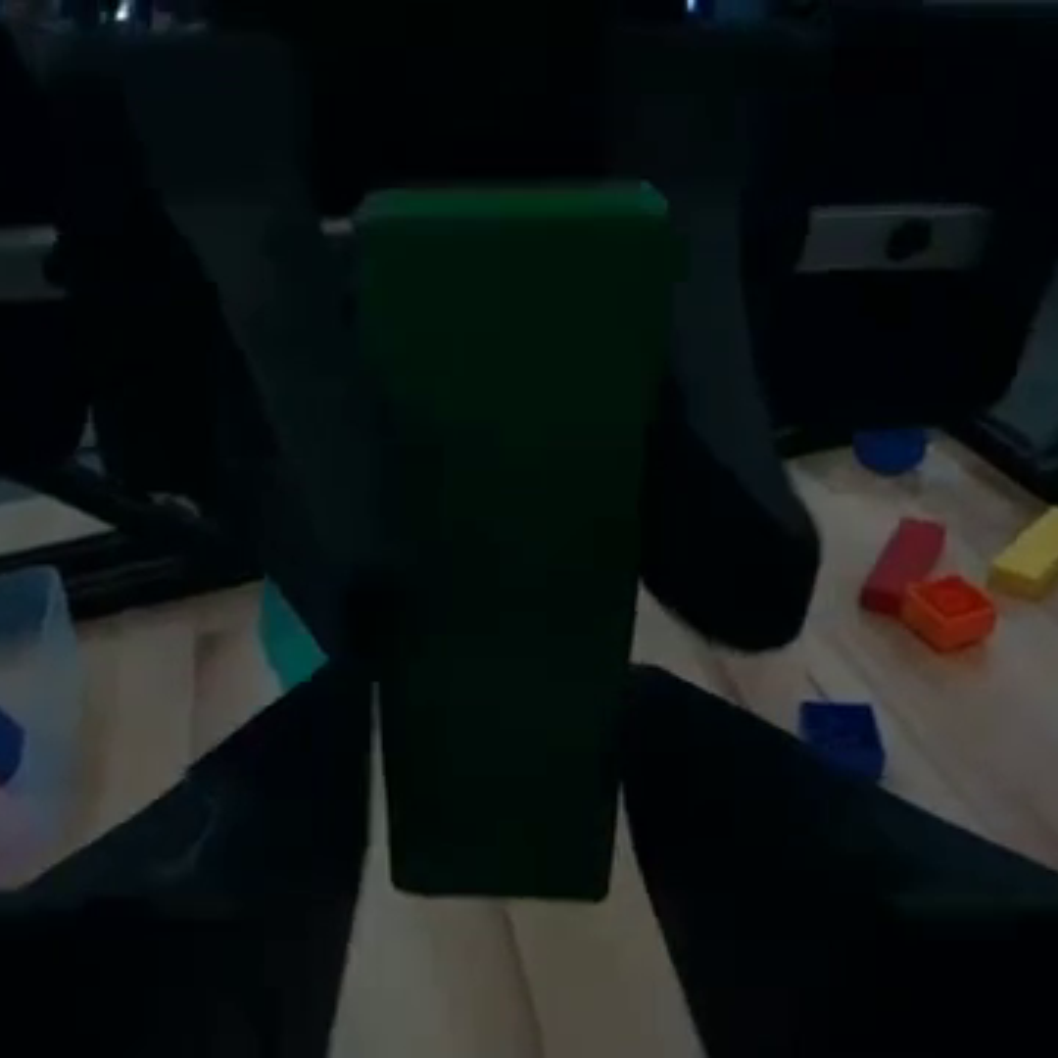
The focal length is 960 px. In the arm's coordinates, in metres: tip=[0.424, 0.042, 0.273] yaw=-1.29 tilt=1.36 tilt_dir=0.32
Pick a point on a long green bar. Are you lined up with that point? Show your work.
Long green bar: at (518, 280)
Spot straight below the gripper: (505, 695)
Offset right in the picture ~ 0.006 m
Offset up in the picture ~ -0.007 m (measured parallel to the ground, though from here the point appears above the landing spot)
Picture right, in the arm's axes = (cos(yaw), sin(yaw)) = (cos(-1.29), sin(-1.29)) = (0.277, -0.961)
Picture up, in the arm's axes = (-sin(yaw), cos(yaw)) = (0.961, 0.277)
Move = offset right * picture right + offset up * picture up = 0.006 * (0.277, -0.961) + (-0.007) * (0.961, 0.277) = (-0.005, -0.008) m
Target = tip + move = (0.424, 0.042) + (-0.005, -0.008) = (0.419, 0.034) m
Distance to move = sqrt((-0.005)**2 + (-0.008)**2) = 0.009 m
Lined up (within 0.02 m)? 0.009 < 0.02, so yes
